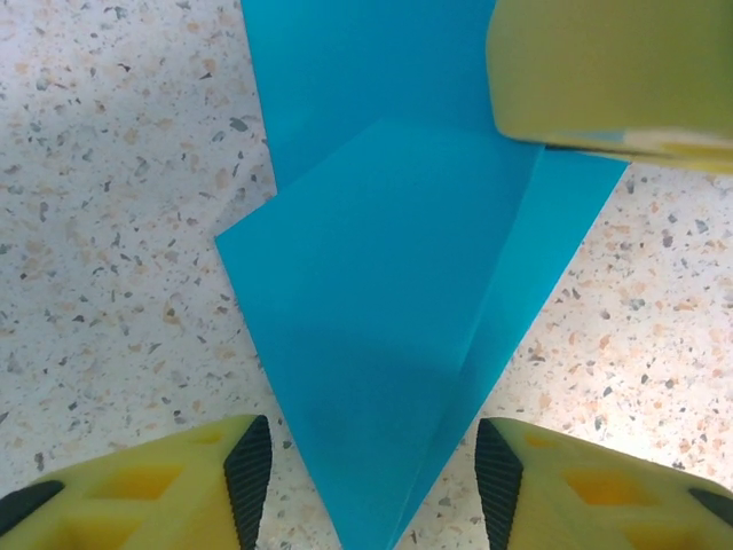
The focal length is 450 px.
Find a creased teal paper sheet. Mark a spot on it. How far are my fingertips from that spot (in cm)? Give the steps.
Where the fingertips would meet: at (372, 438), depth ≈ 9.3 cm
Creased teal paper sheet: at (378, 298), depth ≈ 10.7 cm
Ahead = object depth - fingertip depth = 10.7 - 9.3 = 1.4 cm
Right of the fingertips ≈ 0.2 cm
Down from the fingertips ≈ -2.8 cm
Distance = sqrt(ahead^2 + right^2 + down^2) = sqrt(1.4^2 + 0.2^2 + (-2.8)^2) = 3.1 cm
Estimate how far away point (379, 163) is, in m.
0.111
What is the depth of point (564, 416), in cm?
11.1
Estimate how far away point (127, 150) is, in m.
0.115
